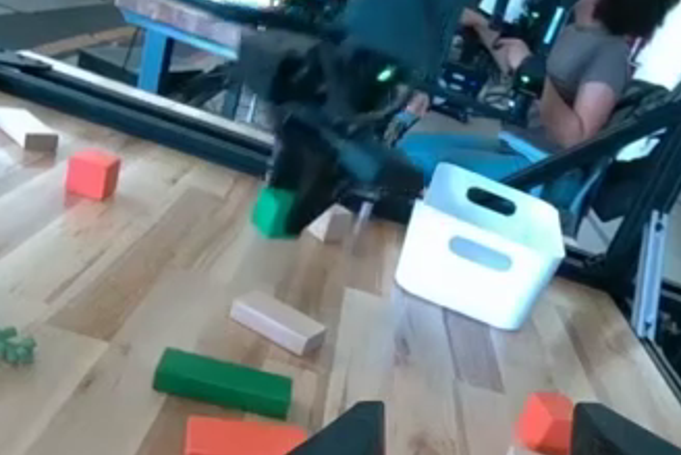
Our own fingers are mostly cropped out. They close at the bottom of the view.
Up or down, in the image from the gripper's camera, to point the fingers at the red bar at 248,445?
down
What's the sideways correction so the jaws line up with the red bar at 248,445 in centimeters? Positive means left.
10.1
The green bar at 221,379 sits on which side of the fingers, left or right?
left
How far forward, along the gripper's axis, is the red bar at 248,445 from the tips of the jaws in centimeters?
19.8
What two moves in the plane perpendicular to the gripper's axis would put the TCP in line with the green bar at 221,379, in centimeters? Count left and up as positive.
[12.8, -10.5]
